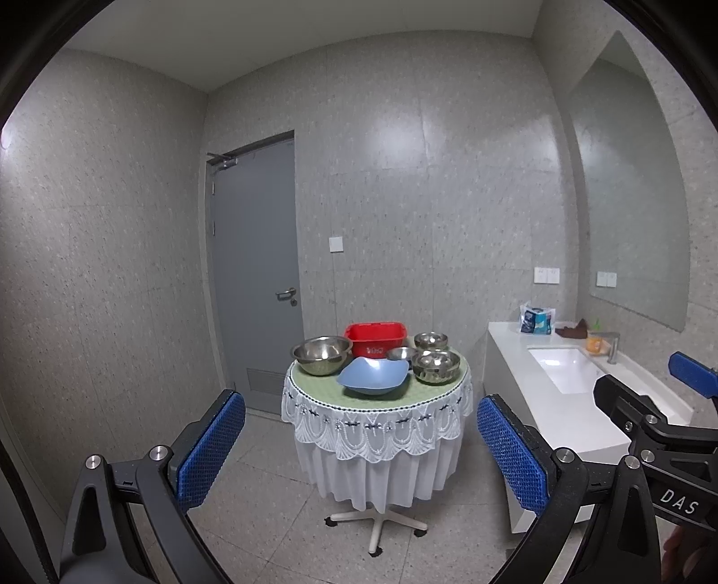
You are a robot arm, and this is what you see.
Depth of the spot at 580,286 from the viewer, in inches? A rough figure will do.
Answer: Roughly 48 in.
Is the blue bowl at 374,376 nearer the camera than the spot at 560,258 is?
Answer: Yes
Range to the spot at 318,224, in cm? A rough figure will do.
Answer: Close to 167 cm.
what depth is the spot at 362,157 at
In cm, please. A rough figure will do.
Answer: 150 cm or so.
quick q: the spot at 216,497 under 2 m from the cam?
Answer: Yes
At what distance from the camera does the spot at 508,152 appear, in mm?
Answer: Maybe 1240 mm.
